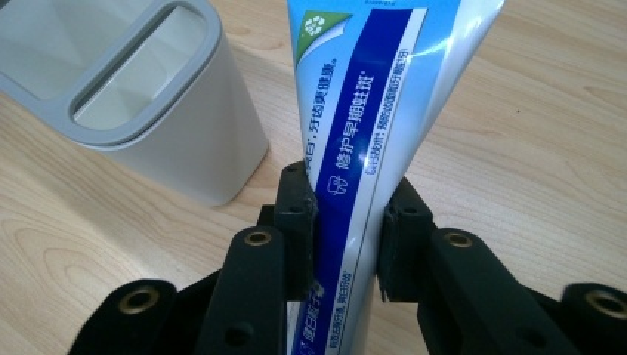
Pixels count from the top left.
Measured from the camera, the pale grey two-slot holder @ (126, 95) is 0.129 m away.
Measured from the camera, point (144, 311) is 0.057 m away.
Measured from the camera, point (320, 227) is 0.086 m away.
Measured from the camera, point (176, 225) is 0.222 m away.
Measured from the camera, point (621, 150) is 0.213 m away.
